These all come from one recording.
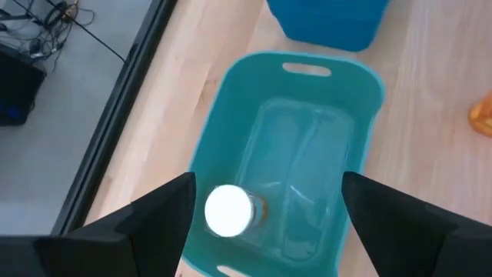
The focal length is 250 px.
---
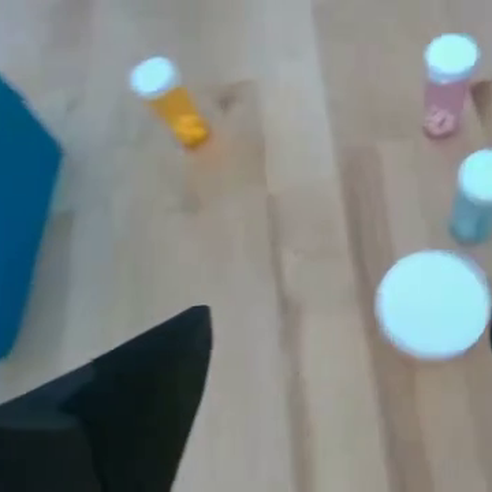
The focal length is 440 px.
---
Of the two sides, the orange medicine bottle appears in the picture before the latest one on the right.
